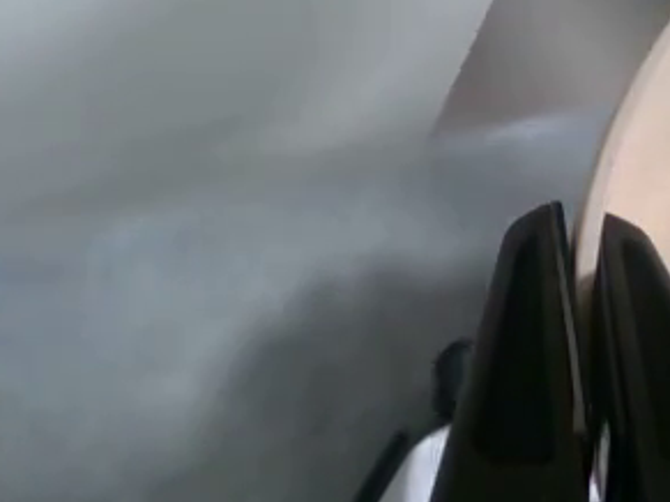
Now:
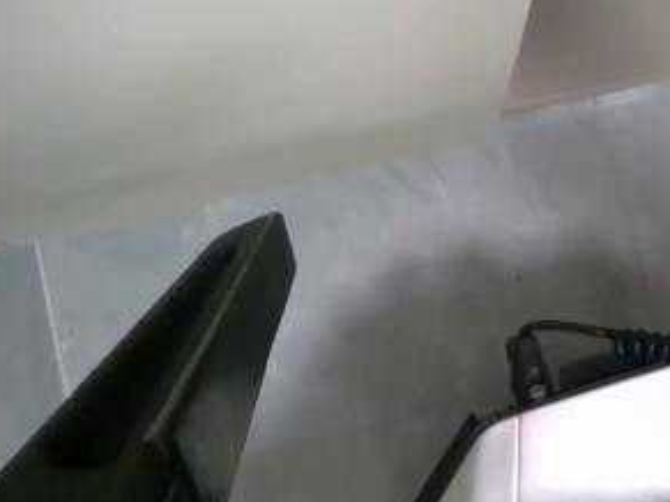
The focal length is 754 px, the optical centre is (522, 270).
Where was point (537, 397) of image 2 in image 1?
[455, 412]
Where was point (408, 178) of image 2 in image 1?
[323, 198]
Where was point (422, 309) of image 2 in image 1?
[337, 327]
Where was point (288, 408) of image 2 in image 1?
[200, 429]
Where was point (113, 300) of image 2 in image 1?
[9, 321]
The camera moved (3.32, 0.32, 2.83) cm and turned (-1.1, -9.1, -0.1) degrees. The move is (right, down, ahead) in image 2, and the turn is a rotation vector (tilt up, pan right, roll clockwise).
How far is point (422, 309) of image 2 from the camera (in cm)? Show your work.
In image 1: (337, 327)
Lens distortion: small
With the camera's turn undone = (337, 327) rotated by (1.1, 9.1, 0.1) degrees = (460, 311)
Parallax in x = 460 - 422 = 38 px
Pixels from centre = 460 - 522 = -62 px
Depth = (focal length * move right - pixels from centre * move ahead) / parallax = (754 * 3.32 - (-62) * 2.83) / 38 = (2503.28 - (-175.46)) / 38 = 2678.74 / 38 = 70.5 cm
